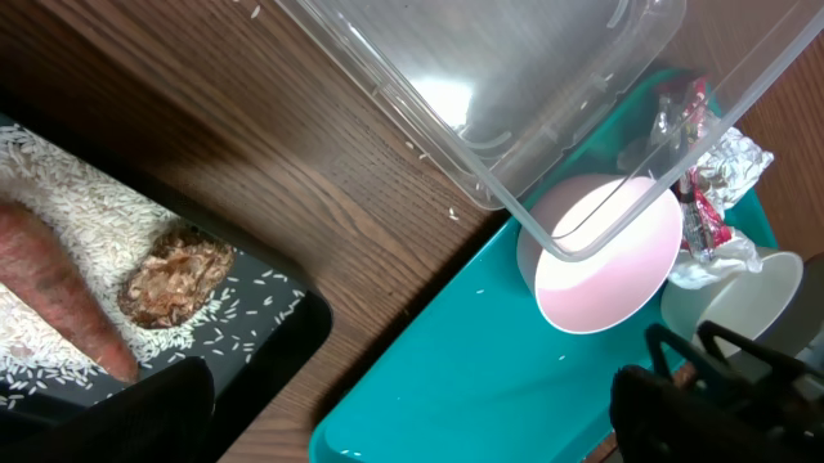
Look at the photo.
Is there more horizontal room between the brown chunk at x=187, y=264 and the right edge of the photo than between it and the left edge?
Yes
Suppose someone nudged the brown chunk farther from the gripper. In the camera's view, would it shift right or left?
Left
